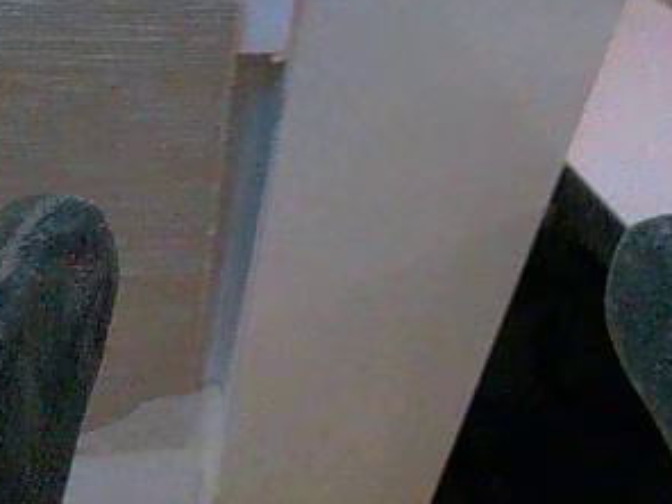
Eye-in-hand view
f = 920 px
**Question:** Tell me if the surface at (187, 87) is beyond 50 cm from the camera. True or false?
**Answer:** false

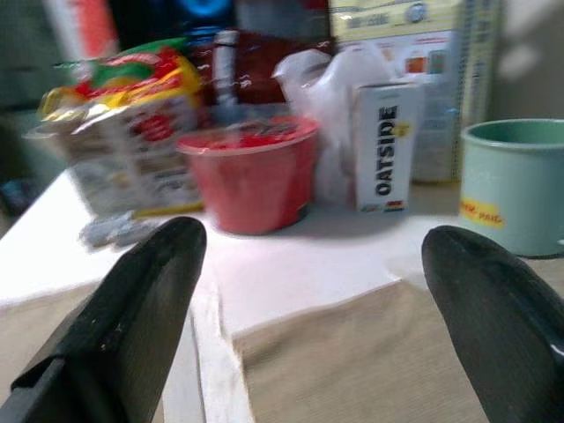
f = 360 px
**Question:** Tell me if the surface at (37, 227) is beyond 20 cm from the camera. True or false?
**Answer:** true

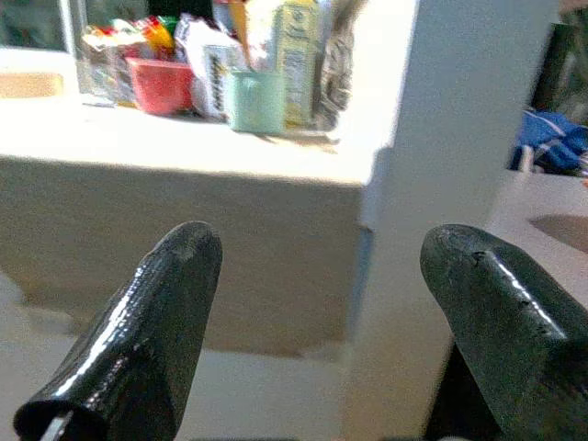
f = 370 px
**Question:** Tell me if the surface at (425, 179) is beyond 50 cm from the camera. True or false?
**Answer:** false

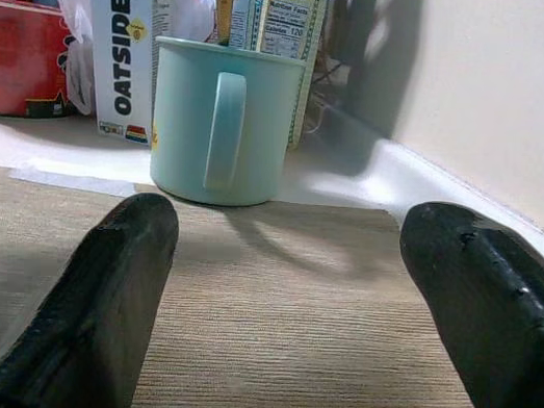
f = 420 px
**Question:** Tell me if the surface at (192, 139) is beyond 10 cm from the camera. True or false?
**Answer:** true

